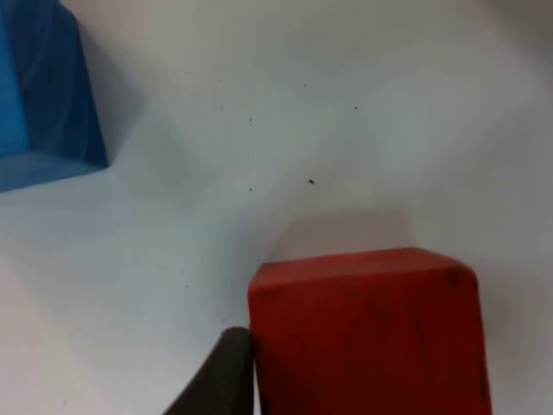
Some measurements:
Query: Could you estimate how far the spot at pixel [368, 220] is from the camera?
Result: 161 mm.
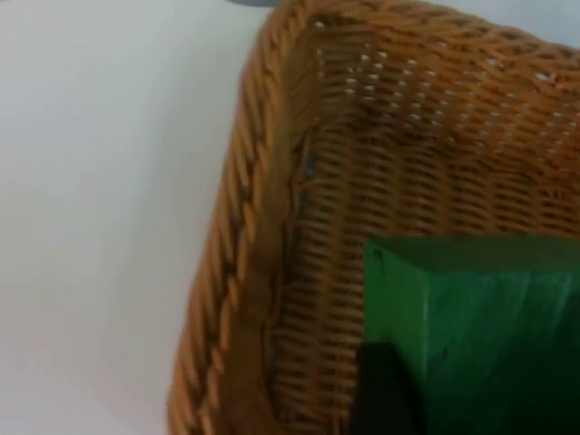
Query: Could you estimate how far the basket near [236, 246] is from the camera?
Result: 172 mm.
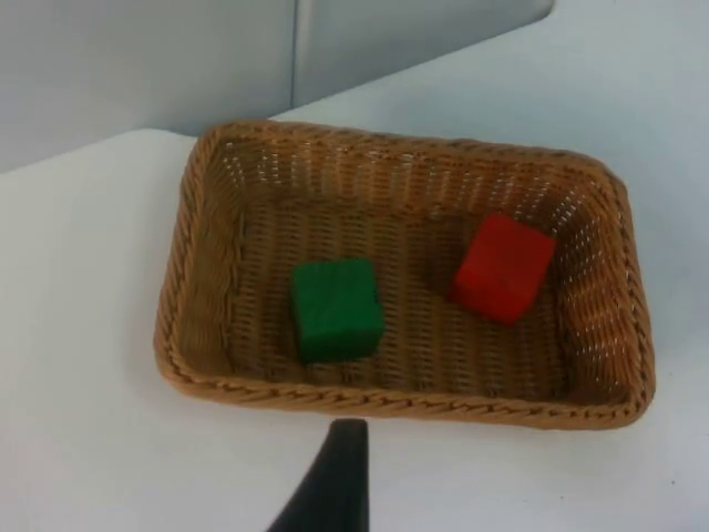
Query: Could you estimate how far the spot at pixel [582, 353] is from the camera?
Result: 453 mm.
